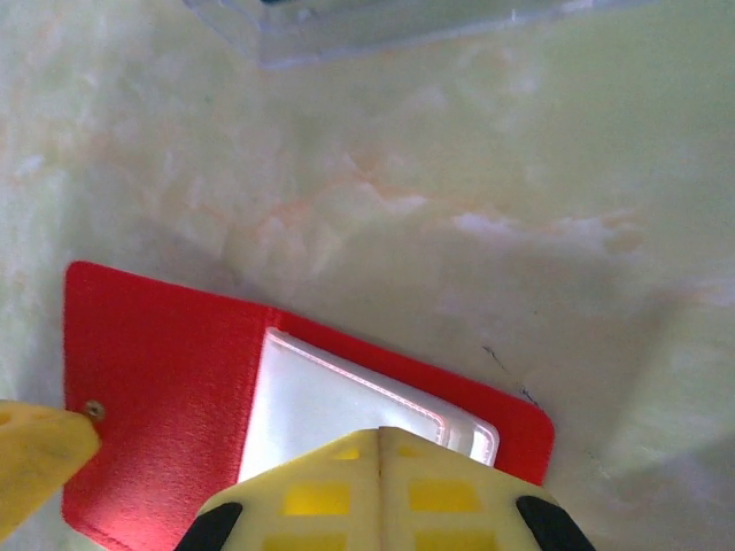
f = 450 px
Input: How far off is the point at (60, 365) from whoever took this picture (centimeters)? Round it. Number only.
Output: 21
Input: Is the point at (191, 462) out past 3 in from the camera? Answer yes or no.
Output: Yes.
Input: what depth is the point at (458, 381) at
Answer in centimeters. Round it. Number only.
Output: 11
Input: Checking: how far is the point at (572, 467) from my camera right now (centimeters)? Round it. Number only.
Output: 10
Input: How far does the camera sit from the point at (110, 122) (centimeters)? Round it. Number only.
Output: 19
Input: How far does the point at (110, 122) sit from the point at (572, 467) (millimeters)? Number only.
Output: 210
